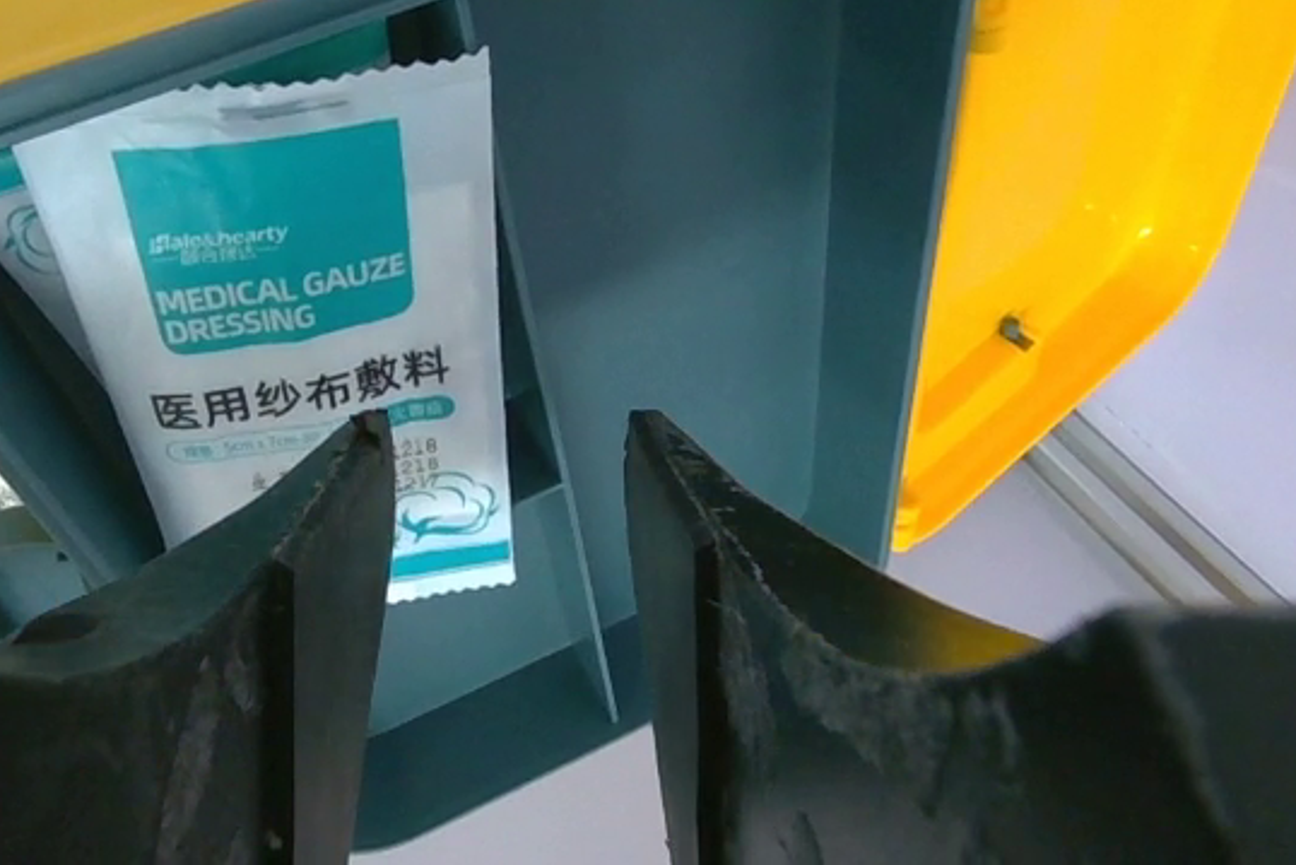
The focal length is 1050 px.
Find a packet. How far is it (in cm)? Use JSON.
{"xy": [273, 213], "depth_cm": 14.0}
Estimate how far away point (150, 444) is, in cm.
15.8
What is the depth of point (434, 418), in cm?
16.9
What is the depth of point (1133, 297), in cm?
33.9
